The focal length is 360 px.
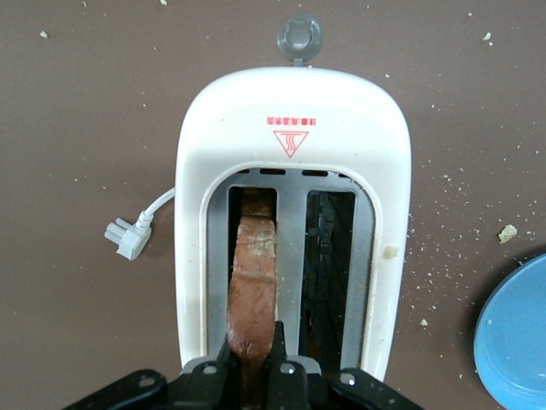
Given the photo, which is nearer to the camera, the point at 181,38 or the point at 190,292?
the point at 190,292

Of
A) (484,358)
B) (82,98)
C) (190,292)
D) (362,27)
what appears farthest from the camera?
(484,358)

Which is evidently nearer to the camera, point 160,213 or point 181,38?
point 181,38

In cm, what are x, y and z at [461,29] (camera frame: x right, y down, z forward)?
(16.6, -15.5, 31.0)

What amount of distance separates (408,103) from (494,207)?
0.133m

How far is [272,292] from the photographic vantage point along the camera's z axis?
138 millimetres

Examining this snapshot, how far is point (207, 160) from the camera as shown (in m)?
0.182

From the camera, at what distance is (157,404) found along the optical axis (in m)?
0.107

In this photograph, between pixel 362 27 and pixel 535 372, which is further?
pixel 535 372

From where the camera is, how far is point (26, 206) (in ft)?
1.190

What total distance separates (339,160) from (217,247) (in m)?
0.080

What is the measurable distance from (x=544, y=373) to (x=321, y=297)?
331 mm

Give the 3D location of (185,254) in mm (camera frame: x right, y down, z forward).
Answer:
(-48, 27, 194)

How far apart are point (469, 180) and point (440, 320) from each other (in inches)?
5.88

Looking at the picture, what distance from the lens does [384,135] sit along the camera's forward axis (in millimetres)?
178

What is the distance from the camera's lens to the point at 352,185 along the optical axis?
0.185 m

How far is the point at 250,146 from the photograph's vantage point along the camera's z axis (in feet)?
0.587

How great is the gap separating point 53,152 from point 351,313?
319 millimetres

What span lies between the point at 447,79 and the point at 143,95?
0.280 meters

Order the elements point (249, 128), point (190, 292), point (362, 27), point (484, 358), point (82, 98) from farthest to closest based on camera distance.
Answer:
point (484, 358)
point (82, 98)
point (362, 27)
point (190, 292)
point (249, 128)

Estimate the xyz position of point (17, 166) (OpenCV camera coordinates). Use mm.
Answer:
(-253, -38, 354)

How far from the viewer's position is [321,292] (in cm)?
21.3

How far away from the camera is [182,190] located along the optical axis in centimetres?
18.8
